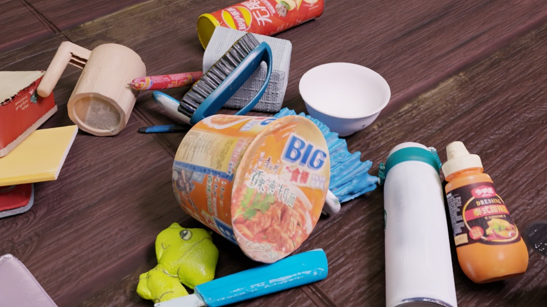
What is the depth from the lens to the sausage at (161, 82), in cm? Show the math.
Edge pixels: (128, 84), (201, 77)
Physical span across the line of sight ≈ 10.2 cm
Span in pixels = √((201 − 128)² + (84 − 77)²) = 73 px
Focal length ≈ 560 px
Depth = focal length × physical span ÷ span in pixels = 560 × 10.2 ÷ 73 = 78.2 cm
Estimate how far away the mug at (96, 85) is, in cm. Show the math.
Edge pixels: (48, 65), (135, 103)
Physical span across the line of sight ≈ 12.8 cm
Span in pixels = √((135 − 48)² + (103 − 65)²) = 95 px
Depth = focal length × physical span ÷ span in pixels = 560 × 12.8 ÷ 95 = 75.5 cm
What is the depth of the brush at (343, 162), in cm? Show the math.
Edge pixels: (152, 92), (339, 209)
Physical span across the line of sight ≈ 27.9 cm
Span in pixels = √((339 − 152)² + (209 − 92)²) = 221 px
Depth = focal length × physical span ÷ span in pixels = 560 × 27.9 ÷ 221 = 70.7 cm
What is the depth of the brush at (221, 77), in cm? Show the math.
Edge pixels: (268, 44), (193, 123)
Physical span across the line of sight ≈ 13.6 cm
Span in pixels = √((268 − 193)² + (123 − 44)²) = 109 px
Depth = focal length × physical span ÷ span in pixels = 560 × 13.6 ÷ 109 = 69.9 cm
